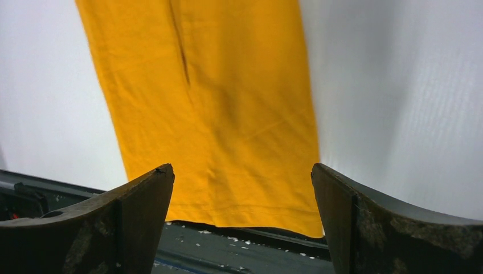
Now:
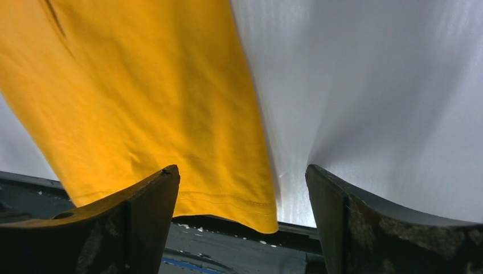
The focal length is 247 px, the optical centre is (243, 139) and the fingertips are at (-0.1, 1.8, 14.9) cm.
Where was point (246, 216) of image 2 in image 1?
[299, 224]
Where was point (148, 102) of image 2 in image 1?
[236, 133]
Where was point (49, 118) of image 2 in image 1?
[142, 138]
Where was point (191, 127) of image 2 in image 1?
[263, 153]
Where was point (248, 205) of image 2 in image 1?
[302, 214]
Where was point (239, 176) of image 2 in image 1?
[297, 192]
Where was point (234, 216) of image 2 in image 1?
[287, 225]
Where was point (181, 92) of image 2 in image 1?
[262, 127]
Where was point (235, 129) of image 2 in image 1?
[299, 155]
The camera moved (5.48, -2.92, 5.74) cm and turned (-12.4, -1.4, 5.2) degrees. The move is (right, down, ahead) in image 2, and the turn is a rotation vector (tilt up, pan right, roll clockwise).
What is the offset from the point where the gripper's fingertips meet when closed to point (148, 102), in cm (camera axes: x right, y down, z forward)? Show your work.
Match in image 1: (236, 133)
Lens distortion: small
Without the rotation = (236, 133) rotated by (12.4, 1.4, -5.2) degrees = (239, 79)
Shift in x = 239 - 148 = 91 px
Pixels from centre = 239 - 243 = -4 px
Depth = (focal length * move right - pixels from centre * move ahead) / shift = (247 * 5.48 - (-4) * 5.74) / 91 = (1353.56 - (-22.96)) / 91 = 1376.52 / 91 = 15.1 cm
Right of the camera = (x - centre x) * depth / focal length = (148 - 243) * 15.1 / 247 = -5.8 cm
Down from the camera = (y - centre y) * depth / focal length = (102 - 139) * 15.1 / 247 = -2.3 cm
Offset = (right, down, depth) - fingertips = (-5.8, -2.3, 15.1) - (-0.1, 1.8, 14.9) = (-5.7, -4.1, 0.2) cm
Would closing now pinch that exact spot? no
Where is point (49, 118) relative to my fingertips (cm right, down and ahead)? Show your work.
Match in image 1: (142, 138)
Lens distortion: small
Without the rotation = (142, 138) rotated by (12.4, 1.4, -5.2) degrees = (145, 93)
Shift in x = 145 - 49 = 96 px
Pixels from centre = 145 - 243 = -98 px
Depth = (focal length * move right - pixels from centre * move ahead) / shift = (247 * 5.48 - (-98) * 5.74) / 96 = (1353.56 - (-562.52)) / 96 = 1916.08 / 96 = 20.0 cm
Right of the camera ~ -16.0 cm
Down from the camera ~ -1.7 cm
Offset = (right, down, depth) - fingertips = (-16.0, -1.7, 20.0) - (-0.1, 1.8, 14.9) = (-15.9, -3.5, 5.1) cm
Would closing now pinch that exact spot? no
